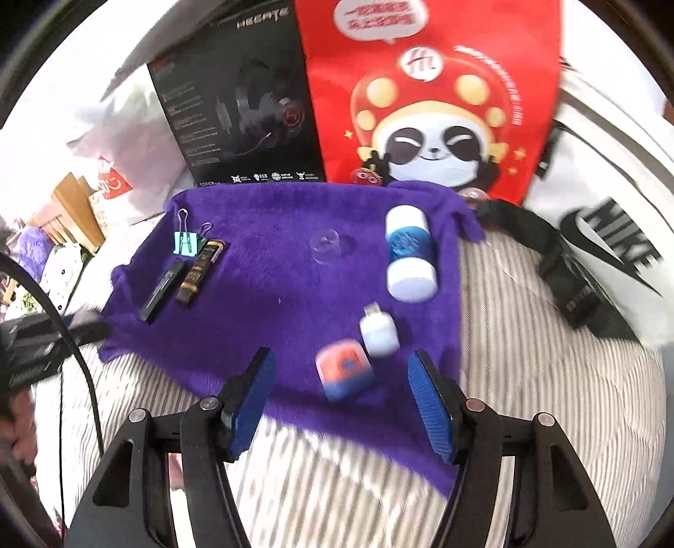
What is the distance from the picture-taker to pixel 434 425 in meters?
0.077

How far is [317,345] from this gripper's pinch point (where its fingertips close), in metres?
0.062

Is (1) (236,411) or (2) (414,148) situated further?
(2) (414,148)

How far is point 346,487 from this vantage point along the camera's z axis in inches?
5.25

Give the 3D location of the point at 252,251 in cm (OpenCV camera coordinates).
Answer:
(-9.1, -3.5, 25.0)

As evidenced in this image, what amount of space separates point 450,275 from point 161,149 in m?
0.391

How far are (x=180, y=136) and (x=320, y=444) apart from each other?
38.7 centimetres

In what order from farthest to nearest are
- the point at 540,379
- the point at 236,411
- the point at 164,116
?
1. the point at 164,116
2. the point at 540,379
3. the point at 236,411

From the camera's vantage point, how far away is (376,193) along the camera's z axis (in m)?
0.232

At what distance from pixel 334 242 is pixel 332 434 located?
16.5 cm

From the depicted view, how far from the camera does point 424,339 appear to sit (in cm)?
18.1

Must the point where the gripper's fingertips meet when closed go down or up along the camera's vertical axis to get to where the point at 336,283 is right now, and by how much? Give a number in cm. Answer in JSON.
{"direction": "up", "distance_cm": 3.9}

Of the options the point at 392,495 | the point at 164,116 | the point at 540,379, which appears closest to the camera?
the point at 392,495

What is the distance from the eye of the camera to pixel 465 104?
0.540 feet

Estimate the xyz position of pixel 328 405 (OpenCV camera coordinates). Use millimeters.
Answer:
(-9, 80, 161)

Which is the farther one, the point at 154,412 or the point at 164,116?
the point at 164,116

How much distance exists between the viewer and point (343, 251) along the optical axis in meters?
0.236

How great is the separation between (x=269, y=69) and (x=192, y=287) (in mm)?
232

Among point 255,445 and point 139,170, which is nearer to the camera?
point 255,445

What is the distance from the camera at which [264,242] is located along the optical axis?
0.837ft

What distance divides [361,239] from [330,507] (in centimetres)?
22.4

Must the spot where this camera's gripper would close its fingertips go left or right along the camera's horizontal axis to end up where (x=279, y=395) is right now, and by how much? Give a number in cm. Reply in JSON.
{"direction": "left", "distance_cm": 4.5}

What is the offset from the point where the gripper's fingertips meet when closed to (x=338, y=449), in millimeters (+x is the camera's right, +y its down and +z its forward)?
(-4, 72, 19)

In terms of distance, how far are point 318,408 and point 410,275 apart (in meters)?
0.108

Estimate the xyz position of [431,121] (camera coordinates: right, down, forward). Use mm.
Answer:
(80, -148, 187)

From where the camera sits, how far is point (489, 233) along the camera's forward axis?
23.9cm

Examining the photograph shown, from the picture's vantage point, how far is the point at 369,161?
0.782 feet
